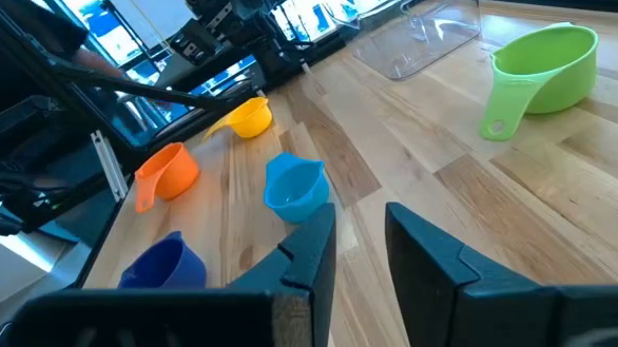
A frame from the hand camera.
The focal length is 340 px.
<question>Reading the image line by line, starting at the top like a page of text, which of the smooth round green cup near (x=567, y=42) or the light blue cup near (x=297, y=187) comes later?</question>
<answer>the light blue cup</answer>
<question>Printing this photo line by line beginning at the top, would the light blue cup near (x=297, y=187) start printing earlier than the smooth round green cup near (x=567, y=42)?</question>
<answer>no</answer>
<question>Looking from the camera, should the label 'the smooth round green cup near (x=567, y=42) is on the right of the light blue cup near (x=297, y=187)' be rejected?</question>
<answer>no</answer>
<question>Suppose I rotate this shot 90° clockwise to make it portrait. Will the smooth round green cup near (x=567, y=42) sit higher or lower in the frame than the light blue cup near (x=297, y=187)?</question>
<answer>lower</answer>
